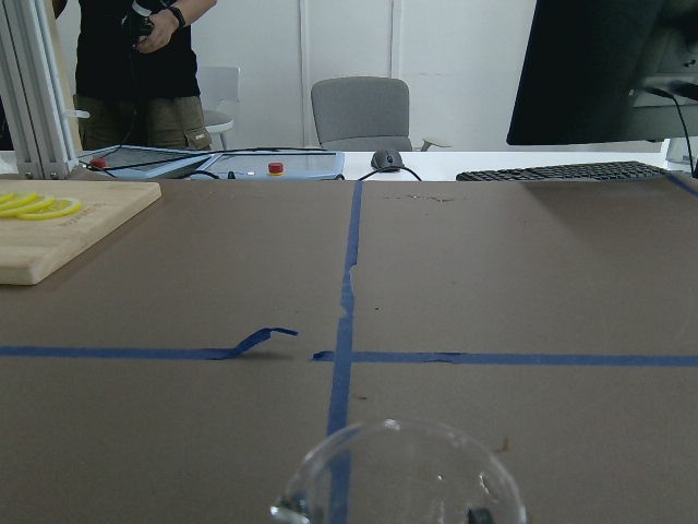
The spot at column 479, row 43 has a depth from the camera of 92 inches.
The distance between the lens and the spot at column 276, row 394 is 11 inches.
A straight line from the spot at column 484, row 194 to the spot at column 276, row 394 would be 17 inches long.
